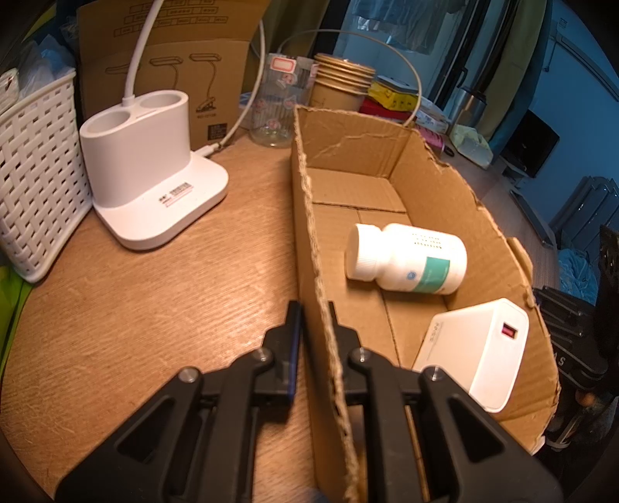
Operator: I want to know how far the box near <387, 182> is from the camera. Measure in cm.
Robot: 24 cm
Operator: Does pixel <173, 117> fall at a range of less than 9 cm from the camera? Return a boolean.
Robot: false
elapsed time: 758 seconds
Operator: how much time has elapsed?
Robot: 758 seconds have elapsed.
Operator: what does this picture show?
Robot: it shows a gripper at the edge of a cardboard box on a cluttered wooden table, with a couple of white items lying in the box.
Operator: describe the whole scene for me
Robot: a black gripper is closing around the wall of an open cardboard box on a wooden table, and the box has a white bottle and a white block with a port in it. to the left are a white lamp-like base and a white woven basket, with a printed cardboard box behind them. the background is a bluish room with a window, curtains and a dark screen.
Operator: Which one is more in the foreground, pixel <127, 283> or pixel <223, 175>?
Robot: pixel <127, 283>
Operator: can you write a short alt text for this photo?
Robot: a black gripper holds the side of an open cardboard box with a white bottle and a white charger-like block inside.
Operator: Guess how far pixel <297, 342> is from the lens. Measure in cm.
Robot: 9 cm
